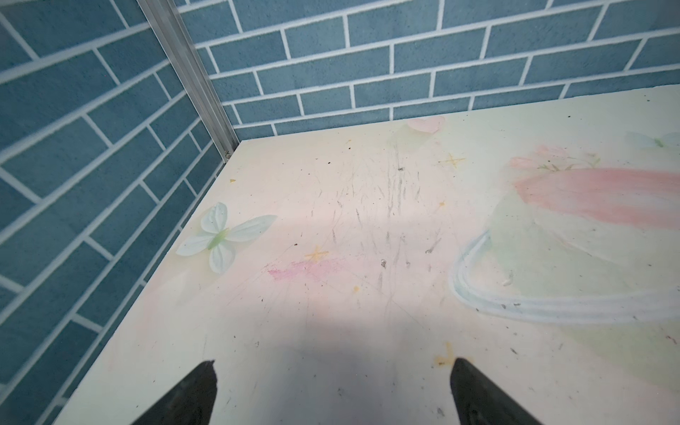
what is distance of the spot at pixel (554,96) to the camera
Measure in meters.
roughly 0.360 m
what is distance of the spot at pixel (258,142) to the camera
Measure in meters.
roughly 0.406 m
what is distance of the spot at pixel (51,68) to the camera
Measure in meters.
roughly 0.236 m
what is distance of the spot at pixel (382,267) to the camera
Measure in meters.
roughly 0.209 m
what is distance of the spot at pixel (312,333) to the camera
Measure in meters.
roughly 0.184 m
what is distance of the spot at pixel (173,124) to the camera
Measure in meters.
roughly 0.368 m
